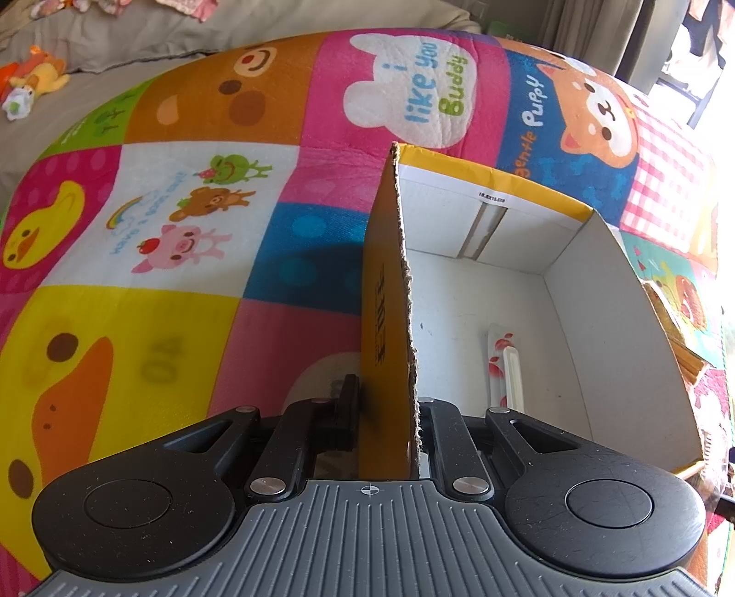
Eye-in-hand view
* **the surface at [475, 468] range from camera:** 66 millimeters.
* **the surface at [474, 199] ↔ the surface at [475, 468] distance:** 176 millimeters.
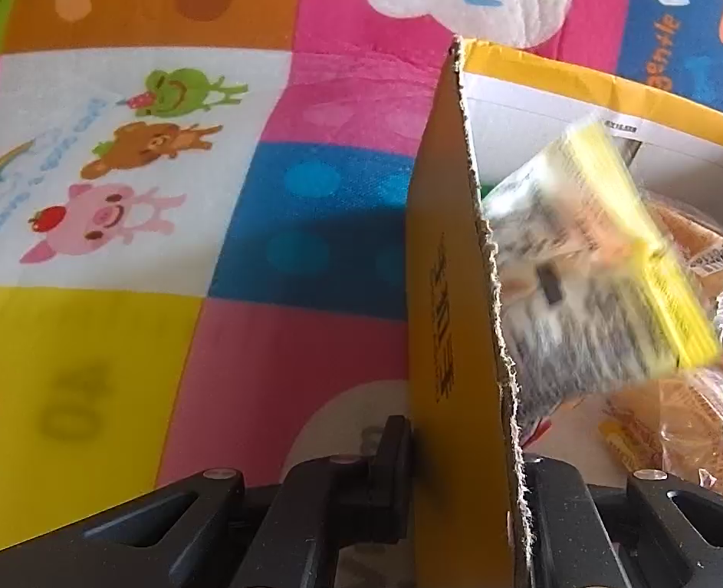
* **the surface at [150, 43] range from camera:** 301 millimeters.
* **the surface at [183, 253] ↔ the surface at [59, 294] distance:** 51 millimeters.
